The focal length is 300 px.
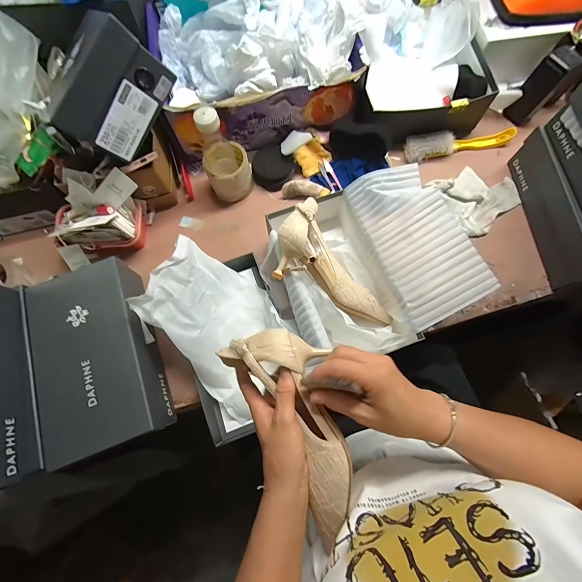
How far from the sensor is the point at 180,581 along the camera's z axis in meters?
1.03

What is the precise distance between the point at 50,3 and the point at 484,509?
956mm

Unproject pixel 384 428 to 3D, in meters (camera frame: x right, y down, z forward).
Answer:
(0.093, 0.135, 0.291)

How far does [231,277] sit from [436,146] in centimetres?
50.4

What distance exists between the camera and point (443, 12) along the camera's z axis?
62.0cm

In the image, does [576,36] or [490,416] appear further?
[576,36]

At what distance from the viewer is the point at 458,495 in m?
0.26

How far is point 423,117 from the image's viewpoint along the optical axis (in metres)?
0.60

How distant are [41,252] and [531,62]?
1.13 meters

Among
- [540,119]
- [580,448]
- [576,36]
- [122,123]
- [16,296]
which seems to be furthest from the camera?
[540,119]

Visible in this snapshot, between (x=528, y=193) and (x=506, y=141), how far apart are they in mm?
132

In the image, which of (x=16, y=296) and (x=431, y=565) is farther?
(x=16, y=296)

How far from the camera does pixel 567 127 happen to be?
49.3 cm

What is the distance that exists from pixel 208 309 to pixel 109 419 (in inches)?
8.47

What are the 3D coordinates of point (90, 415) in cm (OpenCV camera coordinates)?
(-29.6, 18.4, 43.6)

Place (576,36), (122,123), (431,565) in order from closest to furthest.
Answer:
(431,565)
(122,123)
(576,36)

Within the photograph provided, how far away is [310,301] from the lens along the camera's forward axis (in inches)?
18.27

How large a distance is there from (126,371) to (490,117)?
911mm

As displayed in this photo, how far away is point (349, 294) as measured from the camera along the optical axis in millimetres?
465

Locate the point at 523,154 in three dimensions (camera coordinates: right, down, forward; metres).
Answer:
(0.462, -0.272, 0.587)

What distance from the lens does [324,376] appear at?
0.29 meters

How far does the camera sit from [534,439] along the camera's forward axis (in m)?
0.30
